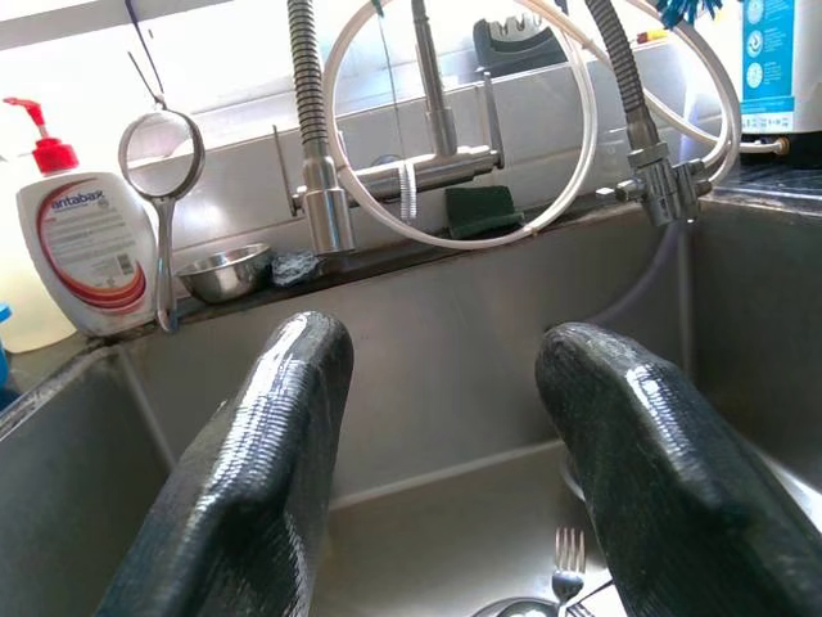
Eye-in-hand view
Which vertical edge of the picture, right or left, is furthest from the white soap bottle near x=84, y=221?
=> right
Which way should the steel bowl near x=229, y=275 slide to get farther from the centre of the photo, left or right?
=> left
